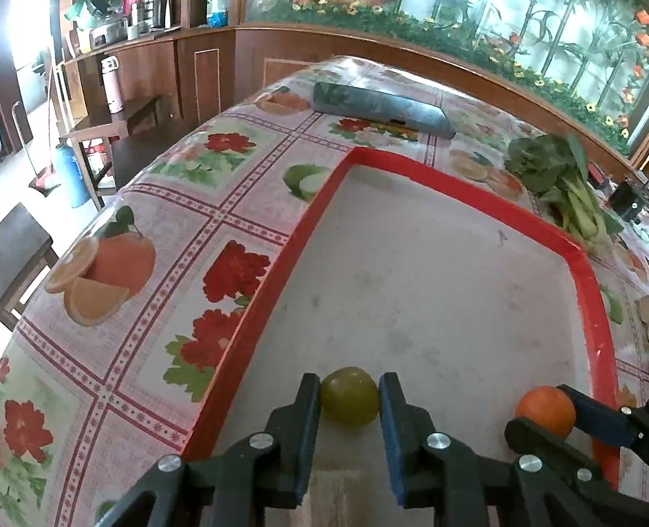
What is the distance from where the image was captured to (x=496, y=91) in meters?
0.870

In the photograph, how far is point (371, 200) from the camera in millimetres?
204

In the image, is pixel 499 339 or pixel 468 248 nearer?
pixel 499 339

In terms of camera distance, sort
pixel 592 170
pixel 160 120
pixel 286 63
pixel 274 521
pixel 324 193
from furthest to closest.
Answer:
1. pixel 160 120
2. pixel 286 63
3. pixel 592 170
4. pixel 324 193
5. pixel 274 521

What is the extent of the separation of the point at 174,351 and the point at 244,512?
9.6 cm

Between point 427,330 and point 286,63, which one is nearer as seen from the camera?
point 427,330

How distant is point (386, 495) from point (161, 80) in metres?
1.446

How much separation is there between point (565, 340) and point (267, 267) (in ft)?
0.658

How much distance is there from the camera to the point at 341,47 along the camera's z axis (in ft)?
3.054

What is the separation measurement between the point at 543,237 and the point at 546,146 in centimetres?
19.9

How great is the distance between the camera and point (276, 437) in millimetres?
75

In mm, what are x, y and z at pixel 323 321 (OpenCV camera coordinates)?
(-1, 28, 144)

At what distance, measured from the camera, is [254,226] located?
0.183 metres

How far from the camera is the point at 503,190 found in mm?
263

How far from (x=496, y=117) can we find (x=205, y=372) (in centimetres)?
51.7

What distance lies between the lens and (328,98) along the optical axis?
0.301 metres

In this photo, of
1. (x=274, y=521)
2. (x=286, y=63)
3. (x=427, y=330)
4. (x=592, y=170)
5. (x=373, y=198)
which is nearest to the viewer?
(x=274, y=521)

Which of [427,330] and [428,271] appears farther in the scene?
[428,271]

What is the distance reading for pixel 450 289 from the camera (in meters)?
0.169

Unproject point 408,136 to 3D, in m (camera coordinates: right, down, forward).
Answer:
(0.084, -0.134, 0.293)

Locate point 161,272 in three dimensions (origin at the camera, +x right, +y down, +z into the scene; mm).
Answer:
(-89, 3, 150)

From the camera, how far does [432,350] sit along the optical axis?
0.142 metres

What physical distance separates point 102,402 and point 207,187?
14.8 cm
